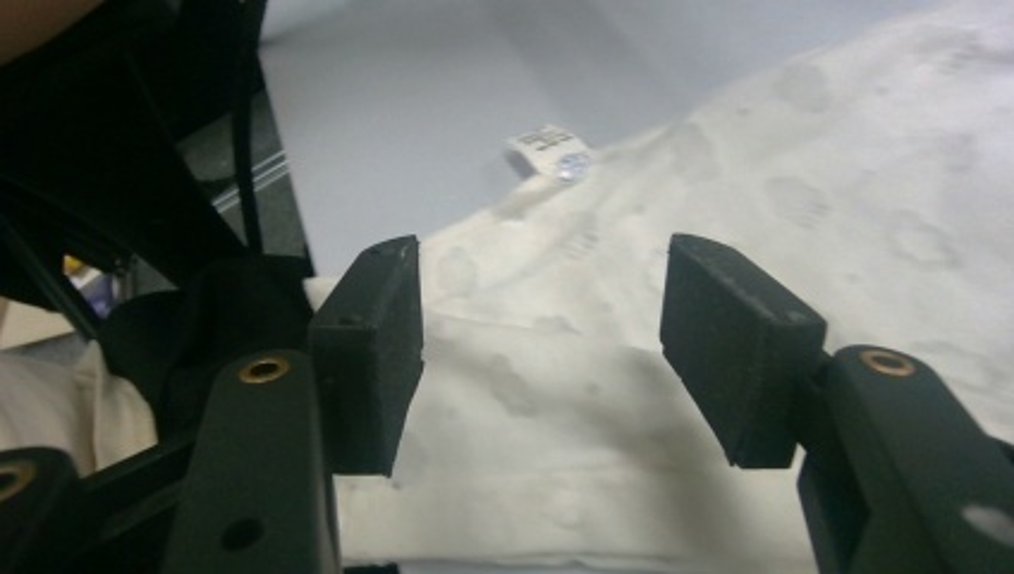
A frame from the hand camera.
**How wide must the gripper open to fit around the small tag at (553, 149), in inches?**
0.7 in

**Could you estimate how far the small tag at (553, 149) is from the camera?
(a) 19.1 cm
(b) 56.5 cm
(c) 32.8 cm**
a

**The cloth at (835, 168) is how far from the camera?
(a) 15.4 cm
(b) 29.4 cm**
a

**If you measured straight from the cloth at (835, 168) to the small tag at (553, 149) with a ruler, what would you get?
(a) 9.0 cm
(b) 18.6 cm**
a

